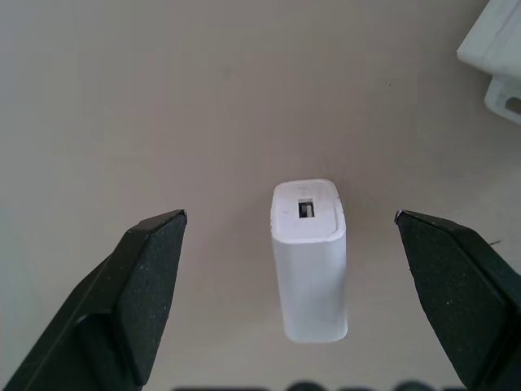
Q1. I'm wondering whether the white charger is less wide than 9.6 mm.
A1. No

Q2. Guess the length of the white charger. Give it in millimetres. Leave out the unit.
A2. 59

